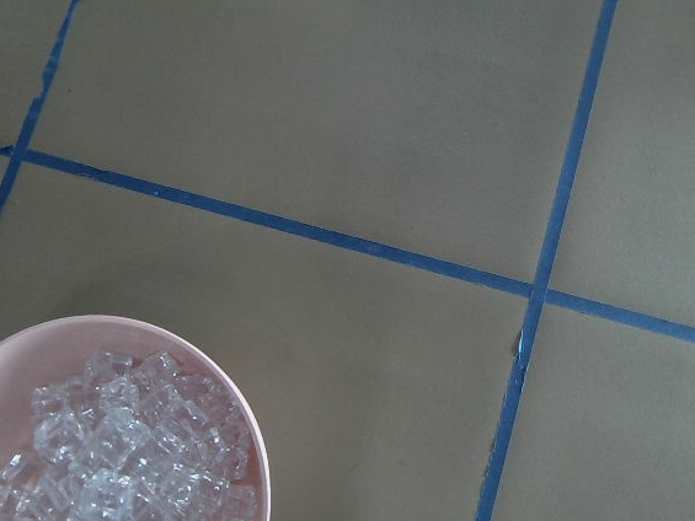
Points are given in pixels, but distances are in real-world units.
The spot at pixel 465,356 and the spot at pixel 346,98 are 21 centimetres apart.
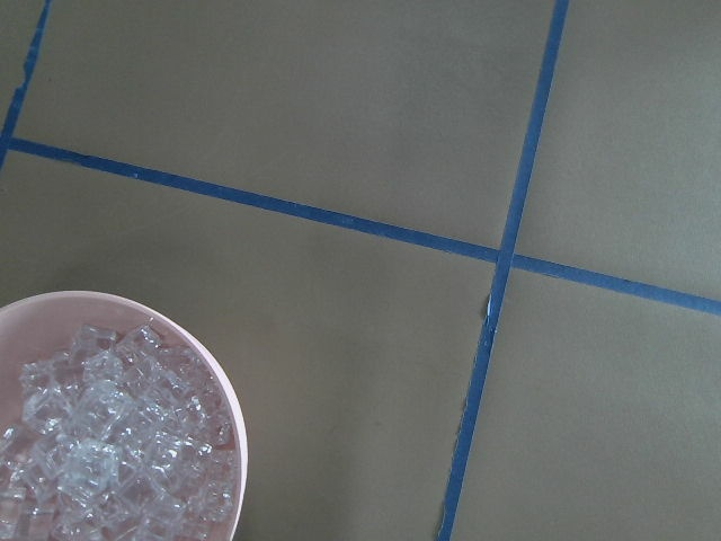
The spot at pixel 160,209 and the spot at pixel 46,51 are 17 centimetres apart.
